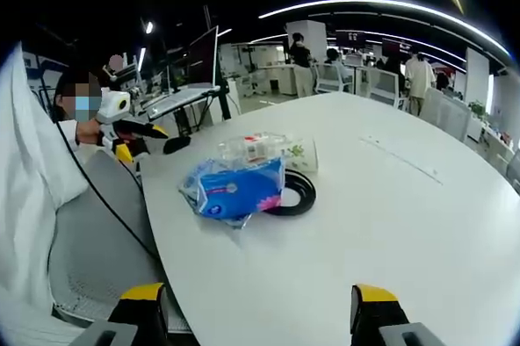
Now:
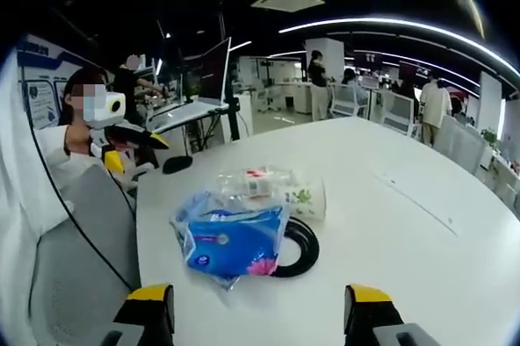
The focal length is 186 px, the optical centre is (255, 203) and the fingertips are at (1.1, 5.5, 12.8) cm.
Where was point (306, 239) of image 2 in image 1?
[304, 187]
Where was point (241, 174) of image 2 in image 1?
[241, 140]
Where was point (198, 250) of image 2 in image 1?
[211, 202]
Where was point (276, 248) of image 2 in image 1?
[279, 185]
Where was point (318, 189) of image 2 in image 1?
[309, 146]
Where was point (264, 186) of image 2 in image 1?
[261, 149]
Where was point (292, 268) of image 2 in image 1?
[293, 208]
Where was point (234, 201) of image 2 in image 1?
[237, 163]
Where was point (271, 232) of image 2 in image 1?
[274, 173]
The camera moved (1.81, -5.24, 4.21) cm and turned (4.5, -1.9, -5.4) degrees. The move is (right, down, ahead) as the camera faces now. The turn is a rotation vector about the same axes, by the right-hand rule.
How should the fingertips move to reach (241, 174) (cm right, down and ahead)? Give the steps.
Match in image 1: (241, 140)
Lens distortion: too large to triangulate
Depth by eye ≈ 36.5 cm
Right of the camera = (x - centre x) * depth / focal length = (241 - 255) * 36.5 / 186 = -2.7 cm
Down from the camera = (y - centre y) * depth / focal length = (174 - 203) * 36.5 / 186 = -5.7 cm
From the fingertips = (right, down, depth) - fingertips = (-2.7, -5.7, 36.5) - (1.1, 5.5, 12.8) = (-3.8, -11.2, 23.7) cm
If I closed now, would that point be between the fingertips? no
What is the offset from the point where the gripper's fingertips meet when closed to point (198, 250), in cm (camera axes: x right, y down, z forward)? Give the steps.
Match in image 1: (211, 202)
Lens distortion: too large to triangulate
Depth by eye ≈ 24.8 cm
Right of the camera ≈ -8.0 cm
Down from the camera ≈ 6.7 cm
From the fingertips = (right, down, depth) - fingertips = (-8.0, 6.7, 24.8) - (1.1, 5.5, 12.8) = (-9.1, 1.2, 12.0) cm
If I closed now, would that point be between the fingertips? no
